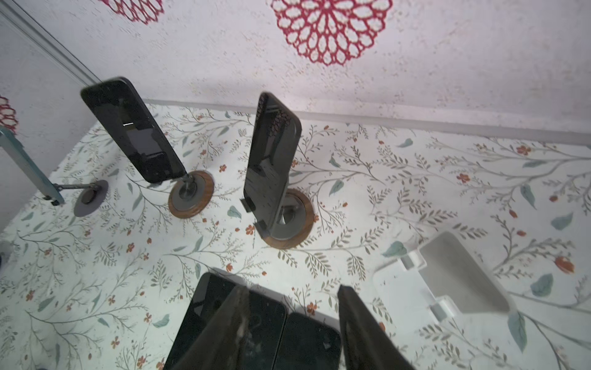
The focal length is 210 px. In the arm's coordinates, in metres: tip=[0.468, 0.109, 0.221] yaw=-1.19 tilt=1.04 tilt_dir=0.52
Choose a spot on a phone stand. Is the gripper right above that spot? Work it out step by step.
Phone stand: at (189, 197)
Where the gripper would land: (329, 308)
Error right in the image ≈ -0.240 m
Error up in the image ≈ 0.170 m
Image right, in the arm's axes = (cos(yaw), sin(yaw)) = (cos(-1.19), sin(-1.19)) = (0.372, -0.928)
Image up, in the arm's axes = (-sin(yaw), cos(yaw)) = (0.928, 0.372)
Move = error right × image right + error up × image up = -0.240 × (0.372, -0.928) + 0.170 × (0.928, 0.372) = (0.068, 0.286) m
Goal = tip + move = (0.468, 0.109) + (0.068, 0.286) = (0.536, 0.395) m
Distance to move = √(0.068² + 0.286²) = 0.294 m
Lined up (within 0.02 m)? 0.294 ≥ 0.02, so no
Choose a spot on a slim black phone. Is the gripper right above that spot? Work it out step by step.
Slim black phone: at (111, 98)
Where the gripper would land: (329, 308)
Error right in the image ≈ -0.245 m
Error up in the image ≈ 0.222 m
Image right, in the arm's axes = (cos(yaw), sin(yaw)) = (cos(-1.19), sin(-1.19)) = (0.372, -0.928)
Image up, in the arm's axes = (-sin(yaw), cos(yaw)) = (0.928, 0.372)
Move = error right × image right + error up × image up = -0.245 × (0.372, -0.928) + 0.222 × (0.928, 0.372) = (0.115, 0.310) m
Goal = tip + move = (0.468, 0.109) + (0.115, 0.310) = (0.583, 0.419) m
Distance to move = √(0.115² + 0.310²) = 0.331 m
Lined up (within 0.02 m)? 0.331 ≥ 0.02, so no
